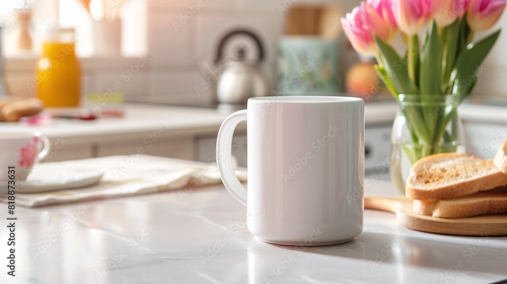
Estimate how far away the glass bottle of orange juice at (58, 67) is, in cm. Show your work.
Endpoints: (58, 27), (58, 107)
Physical size: about 15.3 cm
Size in the image = 107 - 27 = 80 px
Focal length: about 1200 px
Distance = focal length * physical size / size in the image = 1200 * 15.3 / 80 = 229.5 cm
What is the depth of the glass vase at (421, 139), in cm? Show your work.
Endpoints: (403, 94), (403, 194)
Physical size: about 8.6 cm
Size in the image = 194 - 94 = 100 px
Distance = focal length * physical size / size in the image = 1200 * 8.6 / 100 = 103.2 cm
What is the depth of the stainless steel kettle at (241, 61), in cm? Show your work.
Endpoints: (241, 28), (241, 104)
Physical size: about 15.4 cm
Size in the image = 104 - 28 = 76 px
Distance = focal length * physical size / size in the image = 1200 * 15.4 / 76 = 243.2 cm
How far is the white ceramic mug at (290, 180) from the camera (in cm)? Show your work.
Endpoints: (290, 96), (290, 245)
Physical size: about 10.6 cm
Size in the image = 245 - 96 = 149 px
Distance = focal length * physical size / size in the image = 1200 * 10.6 / 149 = 85.4 cm
